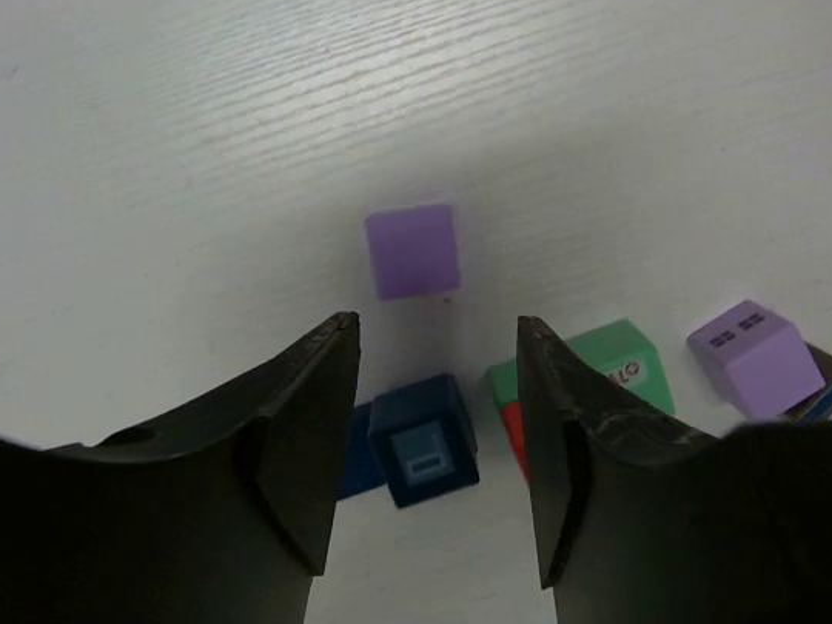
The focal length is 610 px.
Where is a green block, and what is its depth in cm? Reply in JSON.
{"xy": [613, 347], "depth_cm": 21.7}
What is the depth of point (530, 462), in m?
0.121
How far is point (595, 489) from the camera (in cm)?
6.4
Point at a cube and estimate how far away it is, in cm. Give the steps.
Location: (422, 438)
Endpoints: (404, 386), (440, 493)
Span in pixels = sqrt((440 - 404)**2 + (493 - 386)**2) = 113 px
Physical span ~ 3.9 cm
Distance from the camera = focal length * physical span / span in pixels = 610 * 3.9 / 113 = 21.1 cm
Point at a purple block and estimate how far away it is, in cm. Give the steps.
Location: (754, 355)
Endpoints: (727, 313), (786, 408)
Span in pixels = sqrt((786 - 727)**2 + (408 - 313)**2) = 112 px
Physical span ~ 4.0 cm
Distance from the camera = focal length * physical span / span in pixels = 610 * 4.0 / 112 = 21.8 cm
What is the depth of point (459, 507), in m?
0.250
